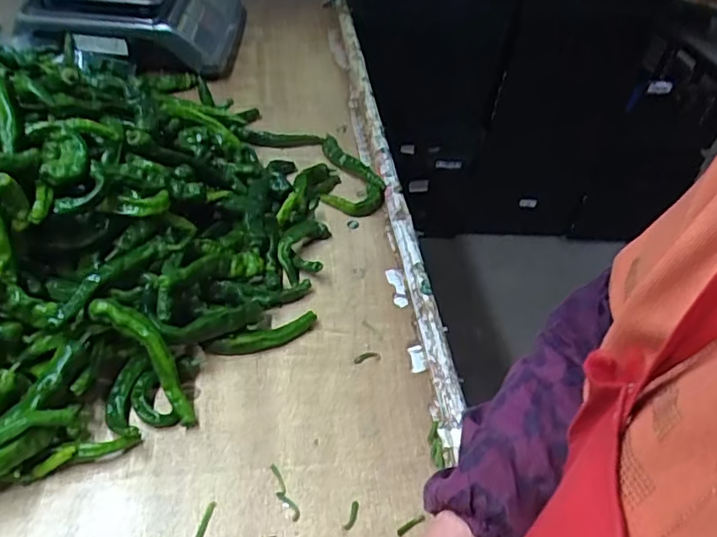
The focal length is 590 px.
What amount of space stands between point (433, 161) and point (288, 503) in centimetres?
147.6

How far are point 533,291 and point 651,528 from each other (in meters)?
1.742

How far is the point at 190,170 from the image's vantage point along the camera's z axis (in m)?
0.701

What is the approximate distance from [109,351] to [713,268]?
52.7cm

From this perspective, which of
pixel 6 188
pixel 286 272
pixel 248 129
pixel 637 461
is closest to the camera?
pixel 637 461

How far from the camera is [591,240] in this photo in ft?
6.794

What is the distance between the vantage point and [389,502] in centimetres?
52.0

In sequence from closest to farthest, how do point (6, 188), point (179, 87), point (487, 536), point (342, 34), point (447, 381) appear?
point (487, 536)
point (6, 188)
point (447, 381)
point (179, 87)
point (342, 34)

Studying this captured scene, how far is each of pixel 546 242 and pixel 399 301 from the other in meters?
1.535

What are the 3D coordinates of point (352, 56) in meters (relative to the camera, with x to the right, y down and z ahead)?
(-0.013, -0.433, 1.195)

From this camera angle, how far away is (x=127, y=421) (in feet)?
1.820

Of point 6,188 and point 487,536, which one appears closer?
point 487,536

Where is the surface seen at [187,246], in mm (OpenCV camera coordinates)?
(-193, -25, 658)

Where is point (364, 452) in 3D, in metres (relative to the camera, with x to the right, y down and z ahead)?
(0.005, 0.175, 0.554)

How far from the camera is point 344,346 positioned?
2.127 ft

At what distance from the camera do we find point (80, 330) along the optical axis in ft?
1.803

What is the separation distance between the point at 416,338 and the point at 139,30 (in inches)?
32.77

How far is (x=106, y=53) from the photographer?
1091 mm

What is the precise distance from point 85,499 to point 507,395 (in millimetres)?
369

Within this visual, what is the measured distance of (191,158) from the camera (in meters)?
0.737

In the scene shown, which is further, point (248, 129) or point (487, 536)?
point (248, 129)

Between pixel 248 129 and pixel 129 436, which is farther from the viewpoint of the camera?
pixel 248 129

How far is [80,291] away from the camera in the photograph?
21.13 inches
